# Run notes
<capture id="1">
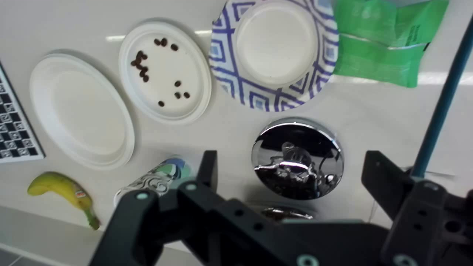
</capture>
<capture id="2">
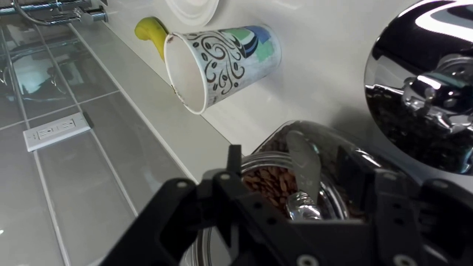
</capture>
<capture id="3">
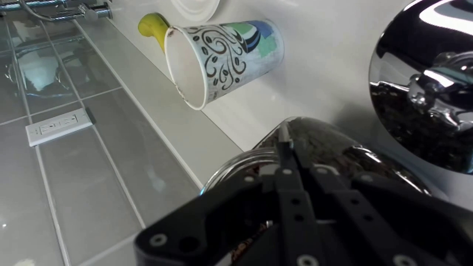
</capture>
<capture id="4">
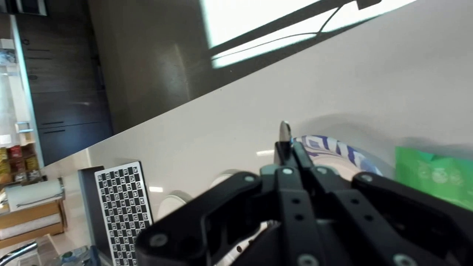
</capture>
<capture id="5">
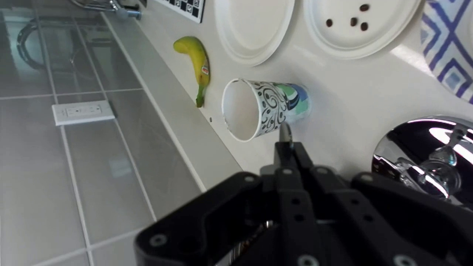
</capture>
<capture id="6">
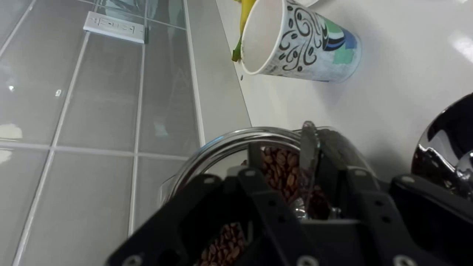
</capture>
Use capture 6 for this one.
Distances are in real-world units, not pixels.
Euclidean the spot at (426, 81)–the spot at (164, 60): 18.6 in
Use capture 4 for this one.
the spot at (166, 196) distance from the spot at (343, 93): 17.4 in
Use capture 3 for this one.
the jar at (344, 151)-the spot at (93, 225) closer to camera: The jar at (344, 151)
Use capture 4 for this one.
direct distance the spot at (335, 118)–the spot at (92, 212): 52.9 in
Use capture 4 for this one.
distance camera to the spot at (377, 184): 4.5 in
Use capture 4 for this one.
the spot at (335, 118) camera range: 10.7 in
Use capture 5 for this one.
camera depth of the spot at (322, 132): 15.8 in
